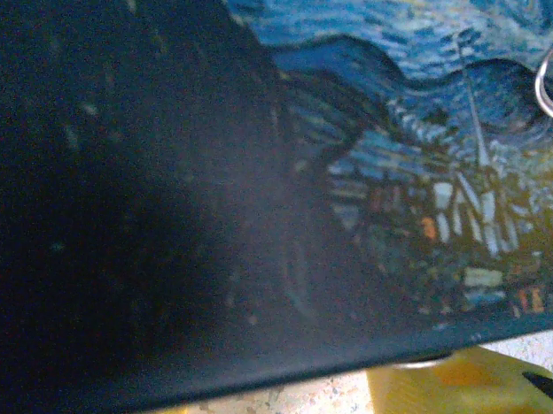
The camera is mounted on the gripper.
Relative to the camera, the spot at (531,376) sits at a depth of 6.1 cm.
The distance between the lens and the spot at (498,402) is 5.7 cm.
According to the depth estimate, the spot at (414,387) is 6.2 cm from the camera.
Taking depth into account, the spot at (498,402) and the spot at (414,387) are 1.3 cm apart.
